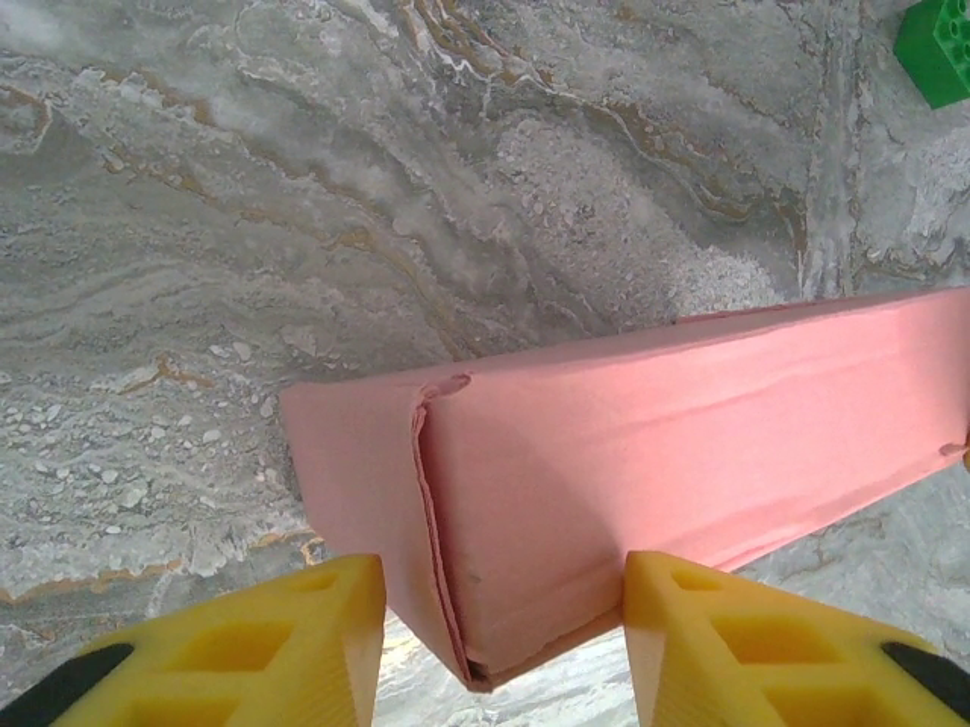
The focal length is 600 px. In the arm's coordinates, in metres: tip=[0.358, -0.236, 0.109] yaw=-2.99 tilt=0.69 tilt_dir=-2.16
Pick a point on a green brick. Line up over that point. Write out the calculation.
Green brick: at (934, 34)
Where the gripper would land: (500, 588)
Offset right in the picture ≈ 0.290 m
Offset up in the picture ≈ 0.211 m
Picture right, in the arm's axes = (cos(yaw), sin(yaw)) = (cos(-2.99), sin(-2.99)) = (-0.989, -0.151)
Picture up, in the arm's axes = (-sin(yaw), cos(yaw)) = (0.151, -0.989)
Move = offset right × picture right + offset up × picture up = 0.290 × (-0.989, -0.151) + 0.211 × (0.151, -0.989) = (-0.255, -0.252) m
Target = tip + move = (0.358, -0.236) + (-0.255, -0.252) = (0.103, -0.488) m
Length of the move = √((-0.255)² + (-0.252)²) = 0.359 m
Lined up to begin with (within 0.02 m)? 0.359 ≥ 0.02, so no
